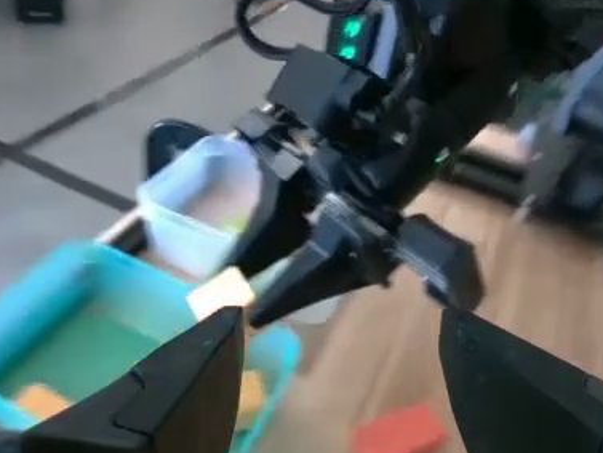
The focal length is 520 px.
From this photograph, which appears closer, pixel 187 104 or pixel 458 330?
pixel 458 330

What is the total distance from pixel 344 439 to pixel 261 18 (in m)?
3.583

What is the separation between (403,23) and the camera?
0.237m

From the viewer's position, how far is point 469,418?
3.58 inches

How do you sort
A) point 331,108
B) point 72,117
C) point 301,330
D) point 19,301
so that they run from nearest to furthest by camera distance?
point 331,108
point 19,301
point 301,330
point 72,117

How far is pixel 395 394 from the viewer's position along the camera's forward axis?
38.9 cm

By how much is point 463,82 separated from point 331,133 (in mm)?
69

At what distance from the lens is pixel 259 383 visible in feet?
1.142

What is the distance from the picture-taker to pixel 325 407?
373mm

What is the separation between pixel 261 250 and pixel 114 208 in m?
1.699

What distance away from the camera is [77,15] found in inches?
126.53

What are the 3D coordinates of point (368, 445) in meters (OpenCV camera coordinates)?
(0.045, 0.146, 0.339)

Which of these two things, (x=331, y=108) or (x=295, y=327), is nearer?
(x=331, y=108)

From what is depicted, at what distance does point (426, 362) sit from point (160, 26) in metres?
3.279

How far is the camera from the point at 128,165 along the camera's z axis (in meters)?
2.088

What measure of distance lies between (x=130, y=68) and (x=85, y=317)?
264.4cm

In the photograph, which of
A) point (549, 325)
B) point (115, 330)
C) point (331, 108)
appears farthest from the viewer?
point (549, 325)

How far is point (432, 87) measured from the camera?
25.6cm

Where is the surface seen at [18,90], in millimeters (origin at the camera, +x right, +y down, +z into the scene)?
(-1322, -635, 2432)

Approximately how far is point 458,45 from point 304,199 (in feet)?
0.374

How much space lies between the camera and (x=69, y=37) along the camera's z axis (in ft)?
9.710

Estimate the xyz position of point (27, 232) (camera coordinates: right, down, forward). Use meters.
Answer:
(-0.905, 0.022, 1.711)

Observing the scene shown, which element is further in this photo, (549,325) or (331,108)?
(549,325)
